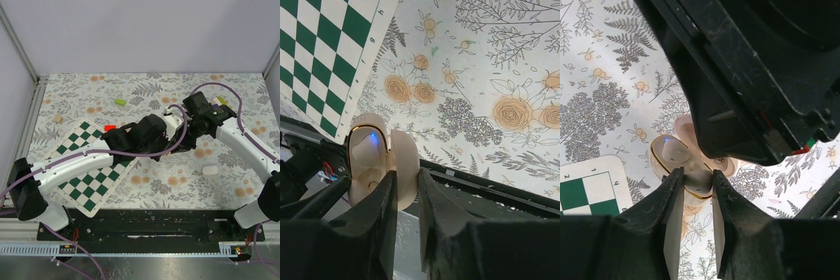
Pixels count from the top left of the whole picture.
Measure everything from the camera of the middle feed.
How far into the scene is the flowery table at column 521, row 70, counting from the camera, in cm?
24.3cm.

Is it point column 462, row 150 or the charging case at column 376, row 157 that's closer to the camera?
The charging case at column 376, row 157.

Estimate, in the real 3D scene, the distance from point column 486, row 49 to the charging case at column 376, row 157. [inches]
6.6in.

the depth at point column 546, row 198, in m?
0.329m.

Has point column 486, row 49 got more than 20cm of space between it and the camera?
Yes.

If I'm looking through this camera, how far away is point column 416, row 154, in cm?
14.9cm.

